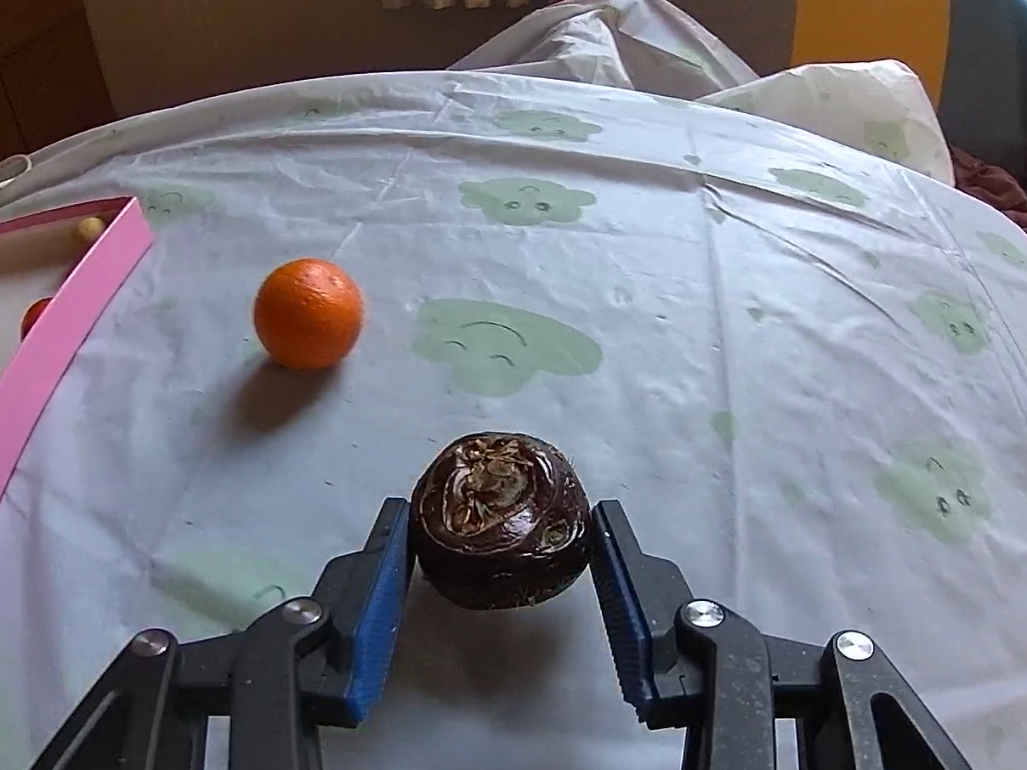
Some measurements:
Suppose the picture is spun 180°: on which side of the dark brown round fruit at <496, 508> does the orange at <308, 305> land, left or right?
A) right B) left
A

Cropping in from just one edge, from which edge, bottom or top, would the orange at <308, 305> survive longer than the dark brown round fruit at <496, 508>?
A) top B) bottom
B

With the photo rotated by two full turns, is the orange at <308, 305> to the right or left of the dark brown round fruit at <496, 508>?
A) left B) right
A

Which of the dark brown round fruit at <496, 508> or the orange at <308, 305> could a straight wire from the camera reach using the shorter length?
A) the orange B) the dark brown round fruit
B

